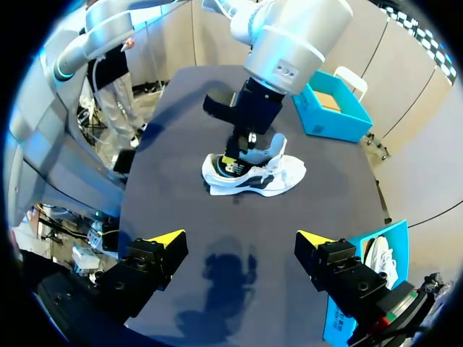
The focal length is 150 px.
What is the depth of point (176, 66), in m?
1.60
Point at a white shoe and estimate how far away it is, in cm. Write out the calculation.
Position in the image: (270, 180)
Edge pixels: (209, 184), (297, 158)
Span in the image = √((297 − 209)² + (184 − 158)²) = 92 px
True span ≈ 25.3 cm
Depth = focal length × true span / span in the image = 150 × 25.3 / 92 = 41.2 cm
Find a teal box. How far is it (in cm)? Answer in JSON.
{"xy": [348, 126], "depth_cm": 46.9}
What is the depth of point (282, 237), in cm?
38.2
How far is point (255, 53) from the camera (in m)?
0.15
